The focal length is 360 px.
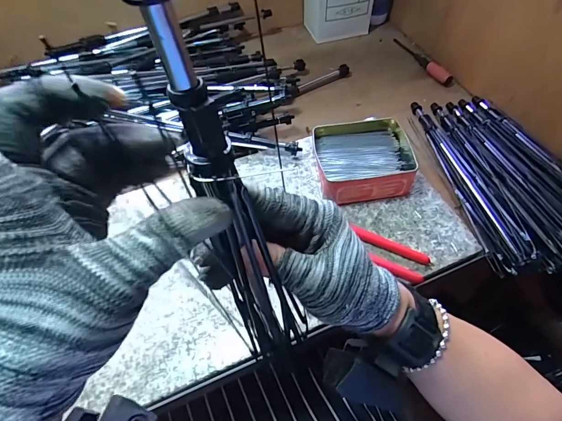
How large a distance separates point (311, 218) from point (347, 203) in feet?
0.82

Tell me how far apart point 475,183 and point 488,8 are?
29.0 centimetres

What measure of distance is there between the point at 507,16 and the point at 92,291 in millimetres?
621

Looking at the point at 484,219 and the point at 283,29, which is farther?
the point at 283,29

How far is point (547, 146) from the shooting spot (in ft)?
1.60

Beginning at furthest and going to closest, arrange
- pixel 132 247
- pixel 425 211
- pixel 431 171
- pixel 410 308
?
pixel 431 171
pixel 425 211
pixel 410 308
pixel 132 247

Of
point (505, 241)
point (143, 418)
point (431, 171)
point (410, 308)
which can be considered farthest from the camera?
point (431, 171)

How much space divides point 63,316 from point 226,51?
617 millimetres

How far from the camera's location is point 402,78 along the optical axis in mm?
646

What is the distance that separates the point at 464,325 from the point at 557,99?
0.39 m

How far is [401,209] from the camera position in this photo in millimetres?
445

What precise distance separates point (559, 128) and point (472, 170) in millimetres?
139

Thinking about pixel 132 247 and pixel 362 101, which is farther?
pixel 362 101

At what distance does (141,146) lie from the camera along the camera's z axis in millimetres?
178

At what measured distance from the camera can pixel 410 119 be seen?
0.57 metres

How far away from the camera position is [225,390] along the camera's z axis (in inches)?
20.28

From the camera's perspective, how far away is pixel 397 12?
0.72 meters

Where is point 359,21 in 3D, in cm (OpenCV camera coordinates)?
(15.6, -37.2, 69.0)

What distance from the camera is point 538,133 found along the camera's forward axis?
49.7cm

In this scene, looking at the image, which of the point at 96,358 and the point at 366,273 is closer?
the point at 96,358

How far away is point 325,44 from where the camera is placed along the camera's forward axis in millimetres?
710

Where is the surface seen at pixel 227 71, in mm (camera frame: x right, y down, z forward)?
(-82, -222, 581)

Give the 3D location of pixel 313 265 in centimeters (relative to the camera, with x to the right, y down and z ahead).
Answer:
(2.0, 3.2, 21.0)
